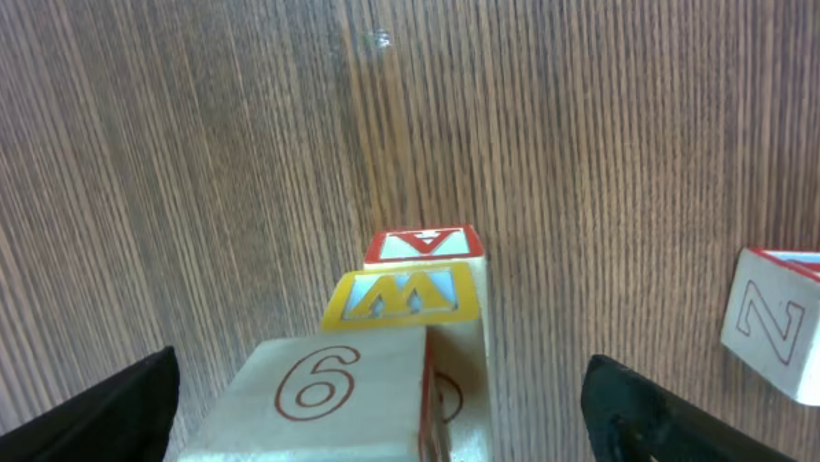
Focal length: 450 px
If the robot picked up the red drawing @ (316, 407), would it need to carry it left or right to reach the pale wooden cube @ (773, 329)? right
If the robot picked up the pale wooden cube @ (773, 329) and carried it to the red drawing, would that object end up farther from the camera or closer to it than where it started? closer
